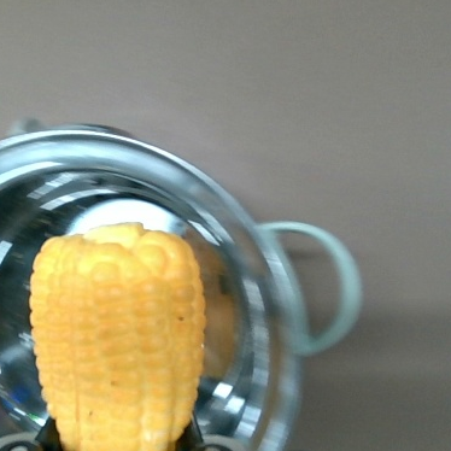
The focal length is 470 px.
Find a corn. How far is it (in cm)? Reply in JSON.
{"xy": [117, 303], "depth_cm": 11.5}
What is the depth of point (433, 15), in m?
0.341
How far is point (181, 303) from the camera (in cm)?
11.9
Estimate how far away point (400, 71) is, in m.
0.345
